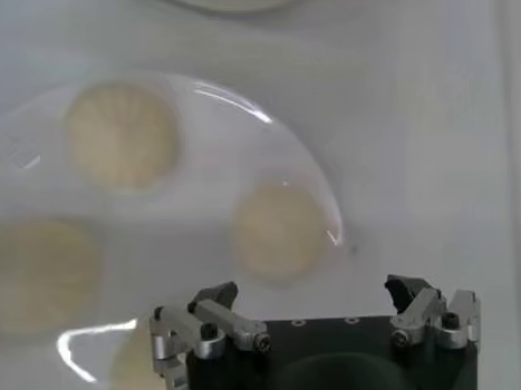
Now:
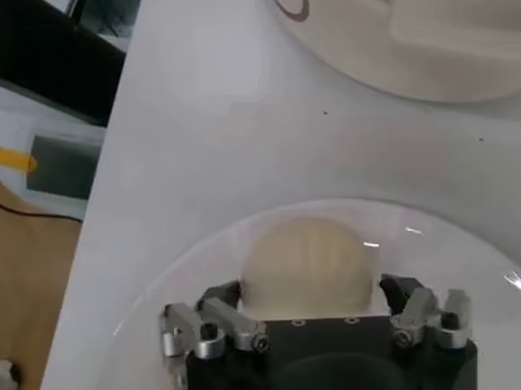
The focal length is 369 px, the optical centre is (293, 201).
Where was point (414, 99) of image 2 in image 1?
[205, 10]
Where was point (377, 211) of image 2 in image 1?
[180, 85]
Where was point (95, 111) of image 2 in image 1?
out of view
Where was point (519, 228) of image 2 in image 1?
[286, 104]
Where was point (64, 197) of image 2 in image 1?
out of view
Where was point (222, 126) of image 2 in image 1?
[38, 19]
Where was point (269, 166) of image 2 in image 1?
[87, 55]
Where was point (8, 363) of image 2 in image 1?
out of view
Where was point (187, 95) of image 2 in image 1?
out of view
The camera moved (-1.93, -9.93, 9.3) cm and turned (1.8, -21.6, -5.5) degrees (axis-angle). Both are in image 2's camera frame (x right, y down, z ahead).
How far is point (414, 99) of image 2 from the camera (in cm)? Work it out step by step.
Same point in image 1: (205, 10)
Lens distortion: small
Without the rotation = (205, 10) rotated by (-1.8, 21.6, 5.5) degrees = (364, 25)
Parallax in y = 25 - 99 = -74 px
Pixels from centre = 25 - 201 = -176 px
Depth = (focal length * move down - pixels from centre * move ahead) / parallax = (369 * (-9.93) - (-176) * 9.3) / (-74) = (-3664.17 - (-1636.8)) / (-74) = -2027.37 / (-74) = 27.4 cm
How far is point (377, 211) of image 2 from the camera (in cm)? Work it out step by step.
Same point in image 1: (180, 85)
Lens distortion: small
Without the rotation = (180, 85) rotated by (-1.8, 21.6, 5.5) degrees = (333, 98)
Parallax in y = 98 - 211 = -113 px
Pixels from centre = 98 - 201 = -103 px
Depth = (focal length * move down - pixels from centre * move ahead) / parallax = (369 * (-9.93) - (-103) * 9.3) / (-113) = (-3664.17 - (-957.9)) / (-113) = -2706.27 / (-113) = 23.9 cm
